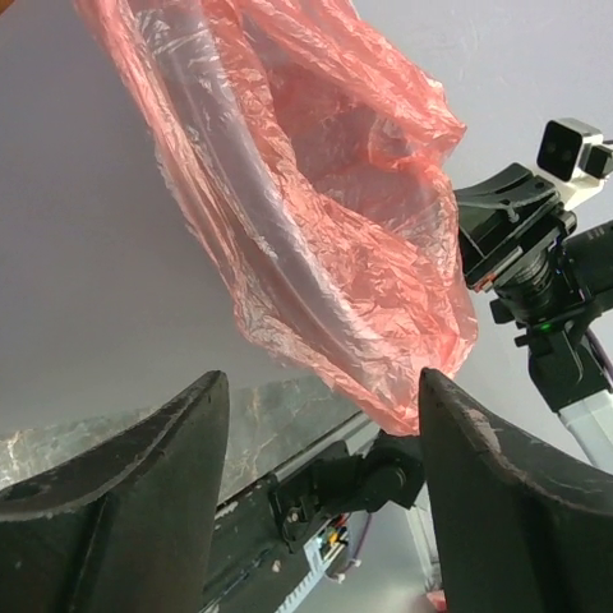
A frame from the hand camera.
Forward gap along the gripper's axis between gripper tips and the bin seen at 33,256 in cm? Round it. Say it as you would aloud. Seven centimetres.
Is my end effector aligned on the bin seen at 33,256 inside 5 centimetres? Nope.
